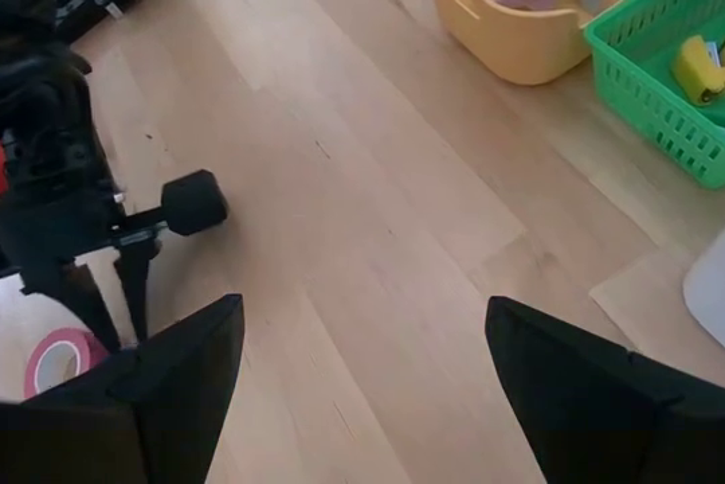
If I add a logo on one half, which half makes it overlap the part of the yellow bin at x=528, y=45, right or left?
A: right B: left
A
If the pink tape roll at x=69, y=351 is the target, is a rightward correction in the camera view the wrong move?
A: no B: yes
B
